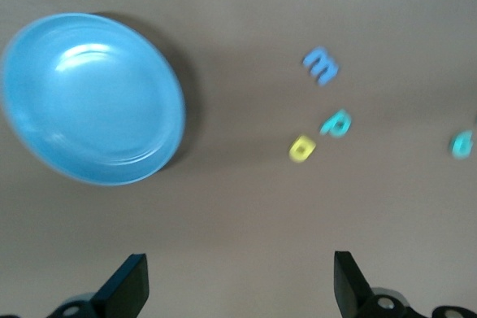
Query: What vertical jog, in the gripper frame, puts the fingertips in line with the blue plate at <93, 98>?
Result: 92 millimetres up
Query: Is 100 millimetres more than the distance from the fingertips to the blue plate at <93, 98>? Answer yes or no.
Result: No
